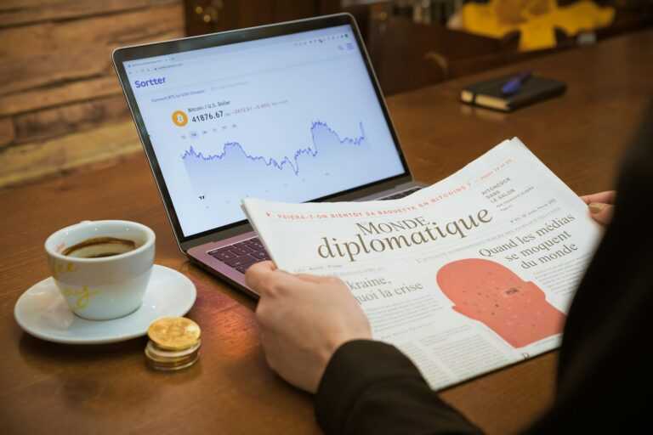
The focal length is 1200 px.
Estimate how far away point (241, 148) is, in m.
1.26
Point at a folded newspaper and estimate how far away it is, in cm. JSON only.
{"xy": [450, 260], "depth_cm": 110.6}
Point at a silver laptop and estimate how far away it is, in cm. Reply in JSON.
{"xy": [258, 128], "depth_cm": 128.0}
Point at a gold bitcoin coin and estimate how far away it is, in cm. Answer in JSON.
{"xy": [173, 333], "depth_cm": 103.7}
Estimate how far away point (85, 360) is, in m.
1.02
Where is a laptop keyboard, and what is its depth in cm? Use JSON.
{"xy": [257, 250], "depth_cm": 118.5}
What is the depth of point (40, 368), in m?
1.01
